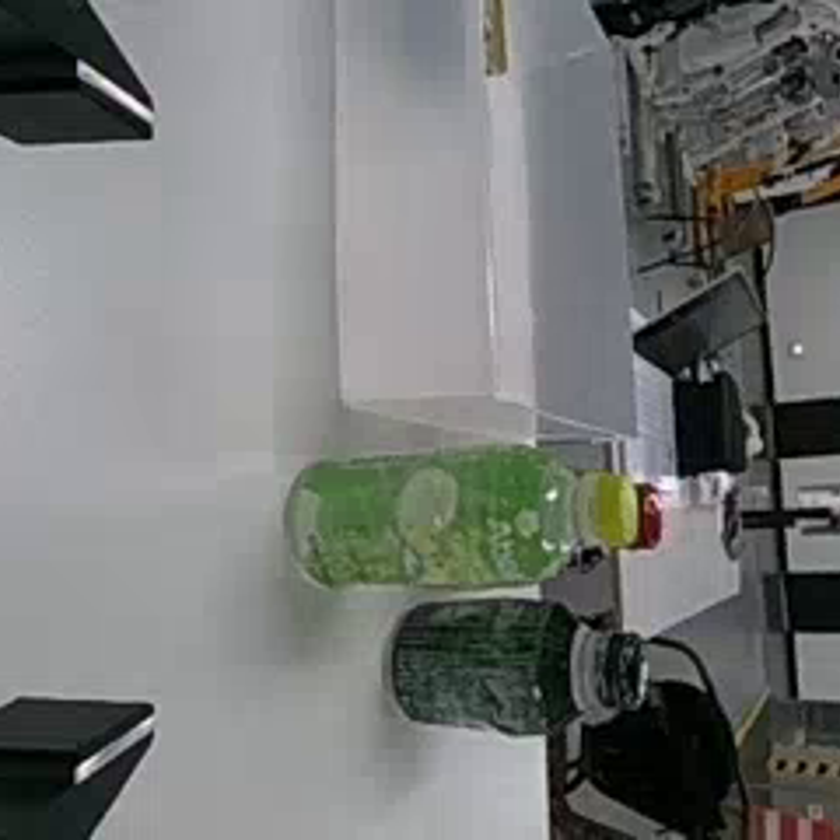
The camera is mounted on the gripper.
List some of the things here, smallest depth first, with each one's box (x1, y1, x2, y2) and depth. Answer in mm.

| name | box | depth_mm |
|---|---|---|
| green bottle | [284, 448, 637, 588] | 315 |
| dark green bottle | [388, 598, 648, 735] | 377 |
| black chair | [581, 637, 749, 840] | 1589 |

